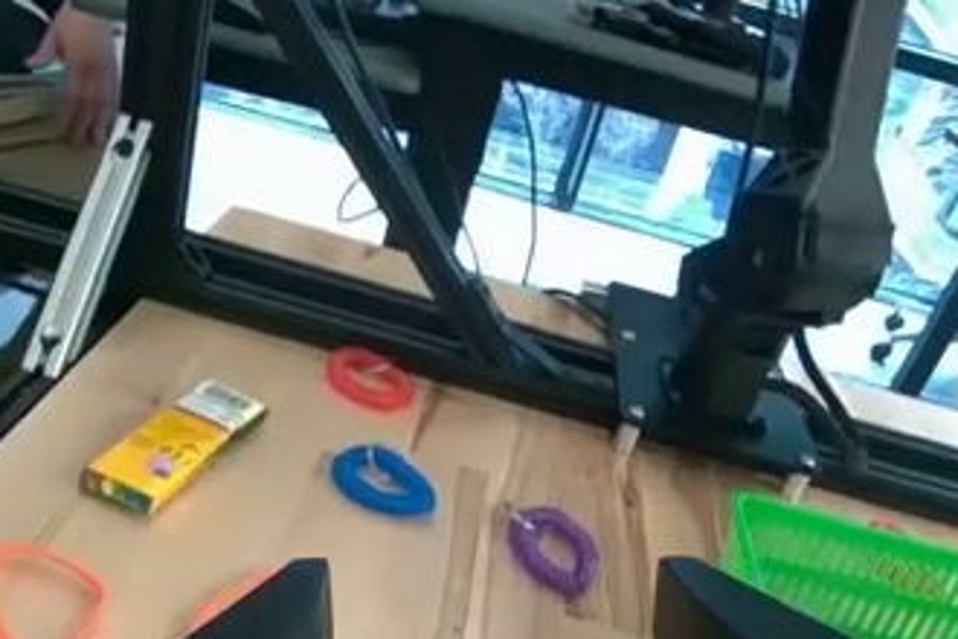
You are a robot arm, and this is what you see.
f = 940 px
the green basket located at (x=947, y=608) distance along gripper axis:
12 inches
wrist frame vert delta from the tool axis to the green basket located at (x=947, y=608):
down: 7 inches
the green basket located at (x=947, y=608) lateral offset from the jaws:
right: 10 inches
